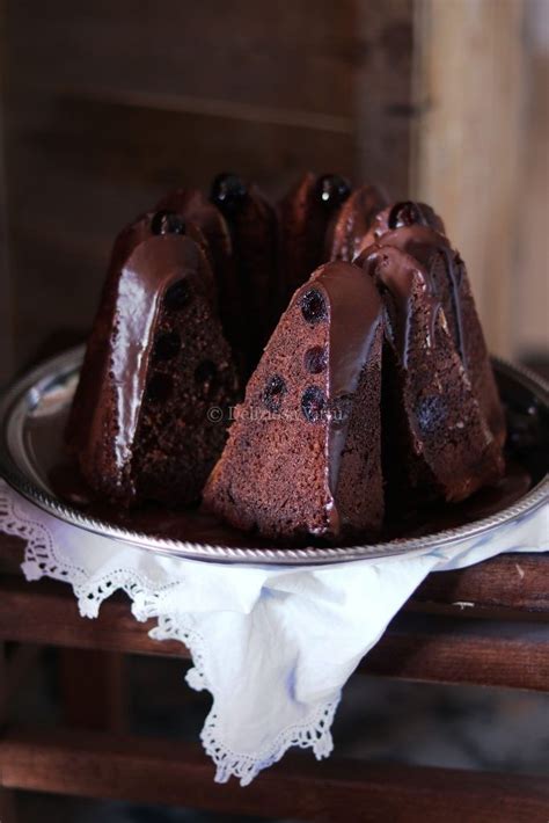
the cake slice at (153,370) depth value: 881 mm
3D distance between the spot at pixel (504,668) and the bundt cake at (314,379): 159 mm
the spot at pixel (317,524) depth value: 835 mm
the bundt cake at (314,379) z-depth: 828 mm
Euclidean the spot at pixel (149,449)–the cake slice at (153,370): 38 mm
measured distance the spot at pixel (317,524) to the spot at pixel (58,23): 589 mm
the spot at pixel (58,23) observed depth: 1304 mm
